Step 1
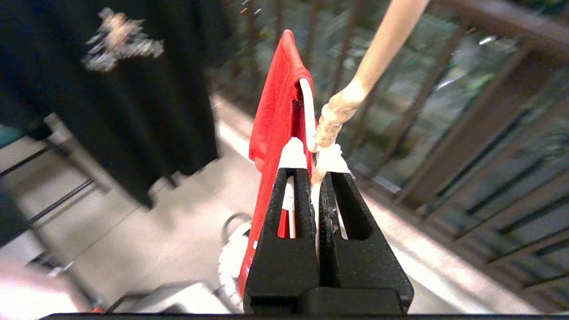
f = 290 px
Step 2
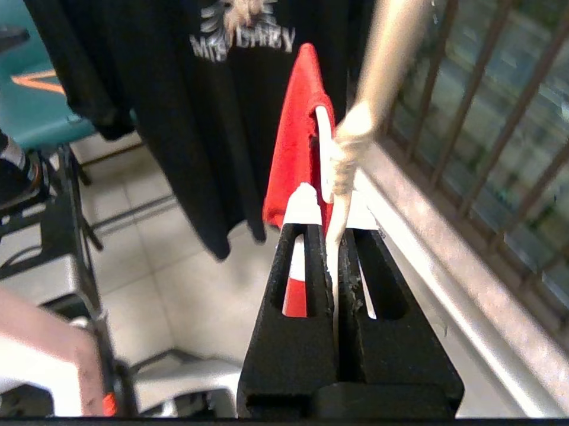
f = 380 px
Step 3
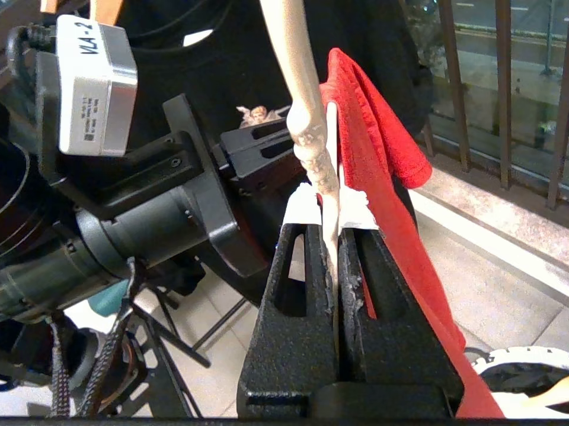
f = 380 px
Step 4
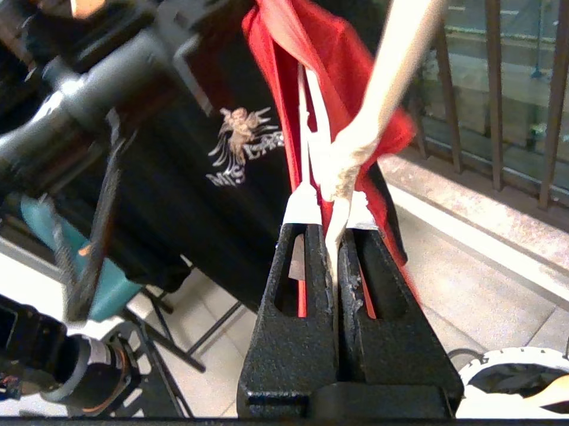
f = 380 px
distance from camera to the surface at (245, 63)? 50.8 centimetres
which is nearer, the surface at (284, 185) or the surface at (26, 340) the surface at (26, 340)
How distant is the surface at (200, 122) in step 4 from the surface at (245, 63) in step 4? 9.9 centimetres
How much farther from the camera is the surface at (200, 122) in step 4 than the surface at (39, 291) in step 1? 15.3 centimetres
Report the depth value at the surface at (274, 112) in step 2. 68.0 centimetres
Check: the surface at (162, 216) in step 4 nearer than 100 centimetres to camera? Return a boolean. true
